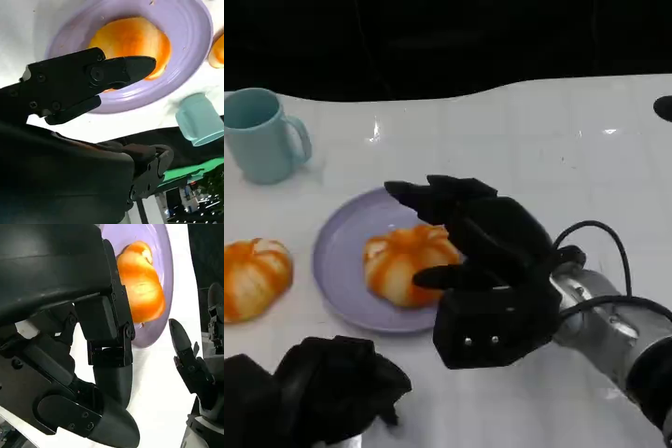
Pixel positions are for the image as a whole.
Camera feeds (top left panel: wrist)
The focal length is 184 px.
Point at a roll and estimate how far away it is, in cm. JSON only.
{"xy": [128, 44], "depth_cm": 16.1}
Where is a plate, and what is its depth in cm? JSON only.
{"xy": [189, 28], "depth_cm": 20.5}
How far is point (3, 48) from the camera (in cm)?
16.8
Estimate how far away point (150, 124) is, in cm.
46.6
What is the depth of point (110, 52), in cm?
16.3
